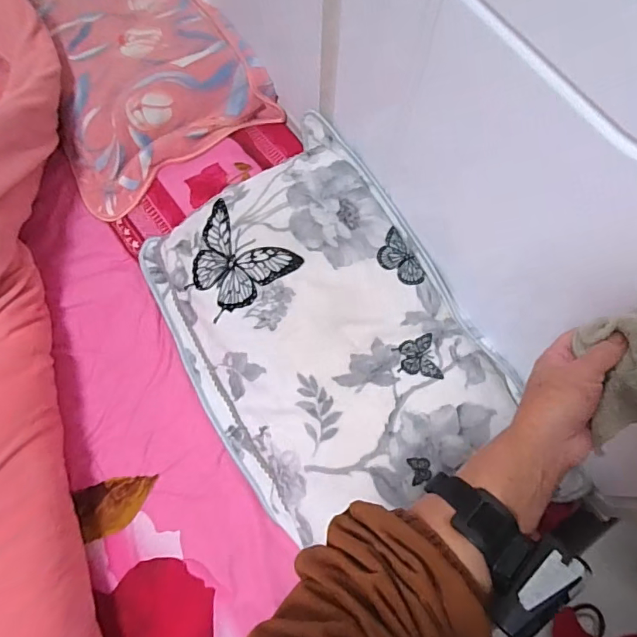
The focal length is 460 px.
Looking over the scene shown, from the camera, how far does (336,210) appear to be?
2.350 feet

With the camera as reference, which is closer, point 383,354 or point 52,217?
point 383,354

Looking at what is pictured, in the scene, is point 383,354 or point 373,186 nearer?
point 383,354

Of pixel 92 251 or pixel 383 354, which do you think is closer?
pixel 383 354

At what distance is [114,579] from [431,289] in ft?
2.05

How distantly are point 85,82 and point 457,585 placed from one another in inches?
38.70

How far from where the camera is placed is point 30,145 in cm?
84.1

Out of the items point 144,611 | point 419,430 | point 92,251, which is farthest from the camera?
point 92,251

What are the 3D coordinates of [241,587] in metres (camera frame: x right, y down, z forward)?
(-0.108, 0.383, 0.683)

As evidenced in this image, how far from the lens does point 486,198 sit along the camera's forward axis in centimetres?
68.6

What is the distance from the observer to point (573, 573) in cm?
30.0

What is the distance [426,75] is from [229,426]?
1.991ft

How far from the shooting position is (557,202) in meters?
0.65

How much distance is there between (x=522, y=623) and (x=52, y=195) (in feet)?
3.10

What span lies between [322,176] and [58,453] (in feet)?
1.85

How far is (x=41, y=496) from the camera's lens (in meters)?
0.64

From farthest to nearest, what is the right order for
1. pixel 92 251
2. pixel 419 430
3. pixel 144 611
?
pixel 92 251
pixel 144 611
pixel 419 430

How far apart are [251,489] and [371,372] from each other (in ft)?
0.86

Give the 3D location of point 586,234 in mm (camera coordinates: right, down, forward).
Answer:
(392, -123, 640)

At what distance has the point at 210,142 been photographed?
87.3 centimetres

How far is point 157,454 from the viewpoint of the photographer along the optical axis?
74.6 centimetres

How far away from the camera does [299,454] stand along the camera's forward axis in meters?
0.66

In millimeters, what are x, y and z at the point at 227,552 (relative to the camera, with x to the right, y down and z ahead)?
(-130, 340, 696)
